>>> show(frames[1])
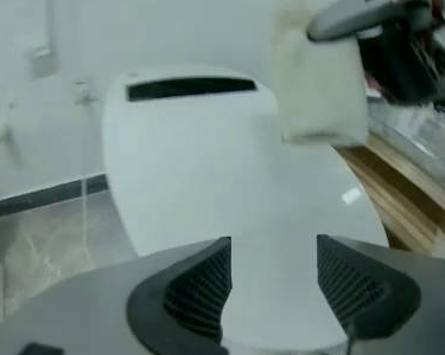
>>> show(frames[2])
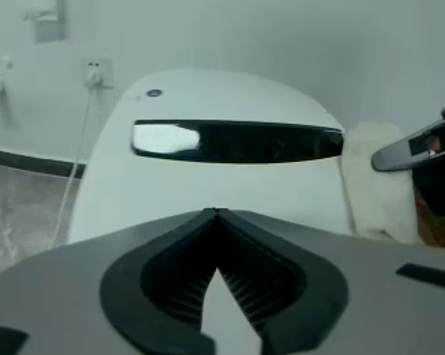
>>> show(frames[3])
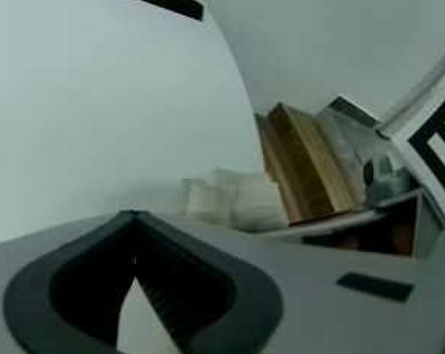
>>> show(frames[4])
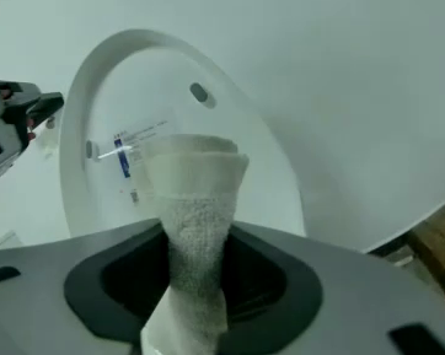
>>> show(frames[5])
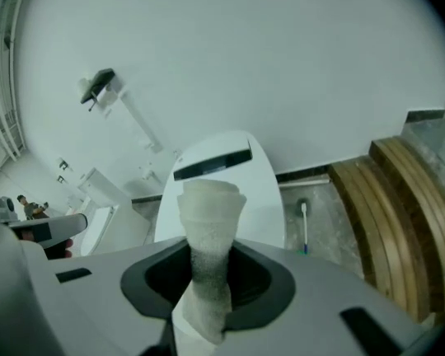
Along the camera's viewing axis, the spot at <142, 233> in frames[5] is 93.4 cm out.
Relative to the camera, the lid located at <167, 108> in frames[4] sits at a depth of 30.2 cm.
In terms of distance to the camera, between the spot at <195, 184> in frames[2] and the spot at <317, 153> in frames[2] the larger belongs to the spot at <317, 153> in frames[2].
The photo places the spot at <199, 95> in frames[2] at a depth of 26.8 cm.
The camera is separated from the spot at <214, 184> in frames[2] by 21.6 cm.
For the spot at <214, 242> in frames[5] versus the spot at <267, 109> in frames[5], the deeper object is the spot at <267, 109> in frames[5].
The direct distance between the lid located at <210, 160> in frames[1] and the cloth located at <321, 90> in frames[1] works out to 17.7 cm.
